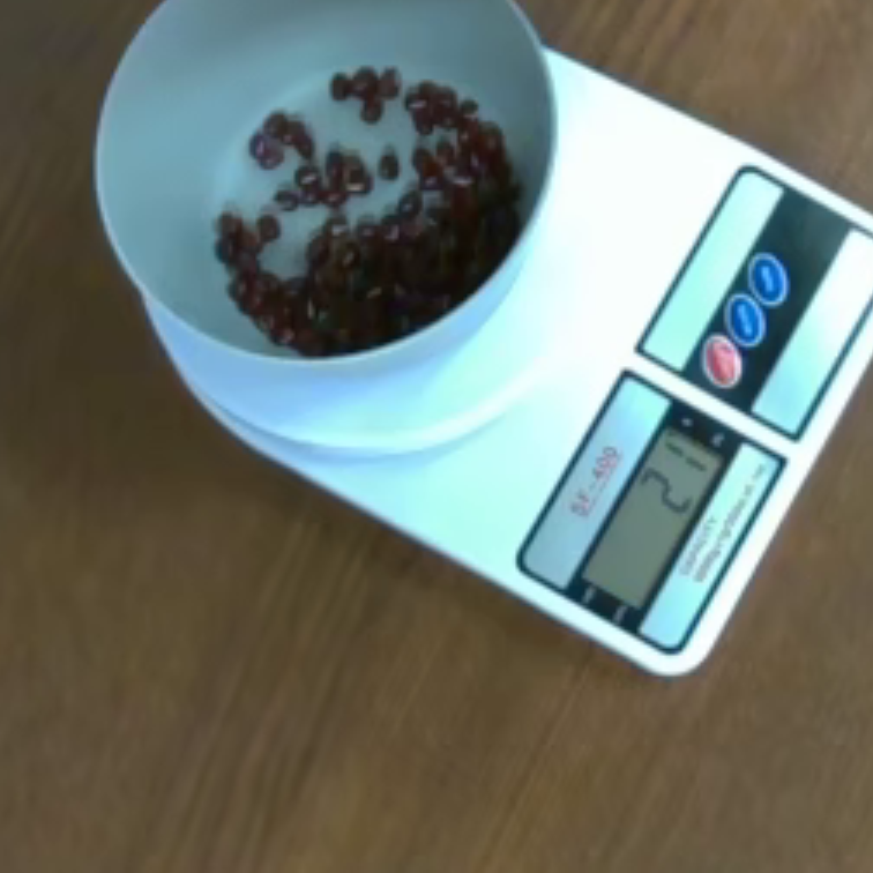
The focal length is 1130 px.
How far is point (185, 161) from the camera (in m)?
0.317
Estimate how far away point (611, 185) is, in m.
0.341
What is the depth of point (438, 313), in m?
0.318
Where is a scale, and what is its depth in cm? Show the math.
Pixel: (583, 452)
Edges: (400, 529), (640, 96)
Span in pixels = √((640 − 400)² + (529 − 96)²) = 495 px
Real span ≈ 15.3 cm
Distance = focal length × real span ÷ span in pixels = 1130 × 15.3 ÷ 495 = 34.9 cm
